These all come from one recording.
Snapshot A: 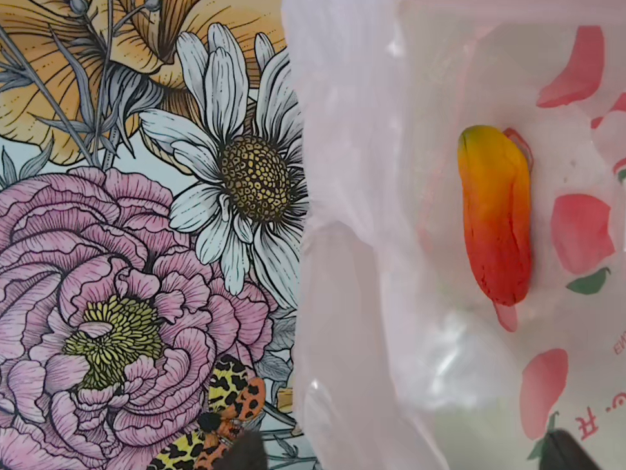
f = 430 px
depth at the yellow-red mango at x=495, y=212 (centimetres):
29
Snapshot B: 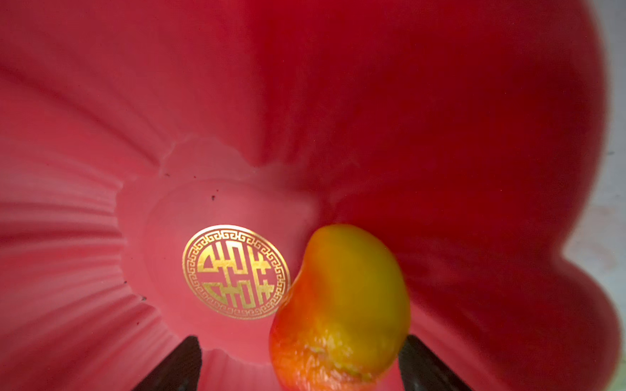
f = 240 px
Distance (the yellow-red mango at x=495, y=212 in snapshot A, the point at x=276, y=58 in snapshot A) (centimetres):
34
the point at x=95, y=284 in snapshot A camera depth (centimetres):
52
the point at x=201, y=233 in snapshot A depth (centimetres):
54
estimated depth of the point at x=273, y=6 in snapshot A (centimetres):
51
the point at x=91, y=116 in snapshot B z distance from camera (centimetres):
9
